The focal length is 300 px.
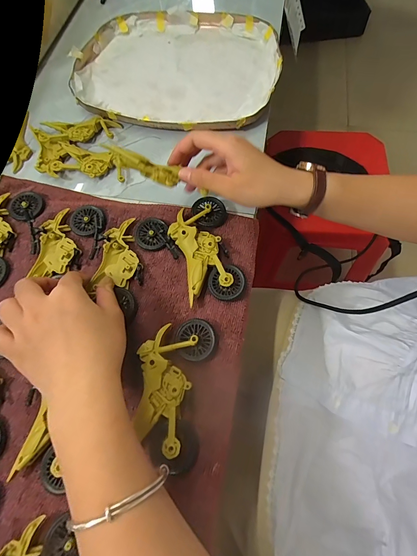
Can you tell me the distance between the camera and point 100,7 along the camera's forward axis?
1.562 feet

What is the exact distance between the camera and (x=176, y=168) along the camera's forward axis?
29.1 centimetres

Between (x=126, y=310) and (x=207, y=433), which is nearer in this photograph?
(x=207, y=433)

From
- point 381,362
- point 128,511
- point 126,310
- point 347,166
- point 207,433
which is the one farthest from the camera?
point 347,166

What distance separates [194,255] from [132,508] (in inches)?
7.58

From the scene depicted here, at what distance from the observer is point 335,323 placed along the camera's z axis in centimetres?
39.9

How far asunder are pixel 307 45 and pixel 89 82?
154.3 centimetres

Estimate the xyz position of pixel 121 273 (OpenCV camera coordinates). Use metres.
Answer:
(-0.089, -0.009, 0.320)

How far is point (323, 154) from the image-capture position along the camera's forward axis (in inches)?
24.63

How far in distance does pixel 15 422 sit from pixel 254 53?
20.78 inches

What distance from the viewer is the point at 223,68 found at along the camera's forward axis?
1.314ft

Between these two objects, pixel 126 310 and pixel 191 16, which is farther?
pixel 191 16

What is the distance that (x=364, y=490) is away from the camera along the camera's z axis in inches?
12.47

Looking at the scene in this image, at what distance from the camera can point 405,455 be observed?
274 mm

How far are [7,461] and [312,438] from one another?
318mm

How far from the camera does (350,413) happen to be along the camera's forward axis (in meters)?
0.347

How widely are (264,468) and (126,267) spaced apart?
0.960ft

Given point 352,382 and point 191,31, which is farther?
point 191,31

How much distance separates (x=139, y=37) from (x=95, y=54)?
3.07 inches

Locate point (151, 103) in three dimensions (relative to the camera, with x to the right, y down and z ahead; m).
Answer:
(-0.081, -0.249, 0.393)

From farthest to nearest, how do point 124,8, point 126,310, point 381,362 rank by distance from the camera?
point 124,8
point 381,362
point 126,310

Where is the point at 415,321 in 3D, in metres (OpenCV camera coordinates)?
(0.252, 0.050, 0.358)

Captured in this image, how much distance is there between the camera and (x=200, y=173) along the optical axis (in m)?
0.277
